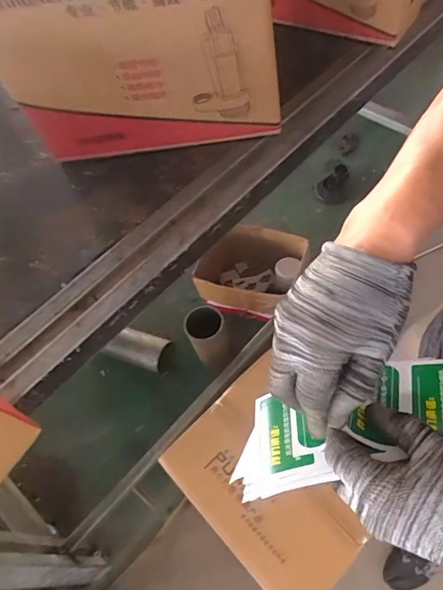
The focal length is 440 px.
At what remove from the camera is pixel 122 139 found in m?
0.890

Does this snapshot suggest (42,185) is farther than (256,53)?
Yes

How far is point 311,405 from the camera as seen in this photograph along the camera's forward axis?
297mm

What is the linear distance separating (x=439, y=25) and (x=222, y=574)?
1481 mm

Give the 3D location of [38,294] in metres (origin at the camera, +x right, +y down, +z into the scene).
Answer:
(-0.283, 0.001, 0.771)

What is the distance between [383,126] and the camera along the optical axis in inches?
75.92

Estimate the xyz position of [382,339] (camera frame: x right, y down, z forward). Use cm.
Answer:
(11.0, 3.1, 28.5)

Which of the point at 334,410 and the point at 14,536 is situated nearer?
the point at 334,410

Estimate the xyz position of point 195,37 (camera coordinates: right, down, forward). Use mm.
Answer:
(-31, -401, 726)

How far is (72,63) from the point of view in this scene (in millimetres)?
772

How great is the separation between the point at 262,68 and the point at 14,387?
0.646m

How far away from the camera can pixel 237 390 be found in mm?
1074

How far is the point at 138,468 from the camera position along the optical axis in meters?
1.190

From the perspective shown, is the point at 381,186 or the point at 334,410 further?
the point at 381,186

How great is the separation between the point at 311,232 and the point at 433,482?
1515 millimetres

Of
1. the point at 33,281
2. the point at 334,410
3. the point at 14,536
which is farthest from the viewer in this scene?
the point at 14,536

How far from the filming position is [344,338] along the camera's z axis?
275mm

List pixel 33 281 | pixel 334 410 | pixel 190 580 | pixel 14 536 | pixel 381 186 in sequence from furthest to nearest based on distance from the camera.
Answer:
pixel 190 580
pixel 14 536
pixel 33 281
pixel 381 186
pixel 334 410

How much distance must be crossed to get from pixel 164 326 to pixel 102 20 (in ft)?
3.316

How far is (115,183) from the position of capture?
89.7cm

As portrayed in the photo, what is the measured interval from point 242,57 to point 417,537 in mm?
749

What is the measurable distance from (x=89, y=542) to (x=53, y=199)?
894mm

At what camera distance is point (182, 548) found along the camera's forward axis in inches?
48.09
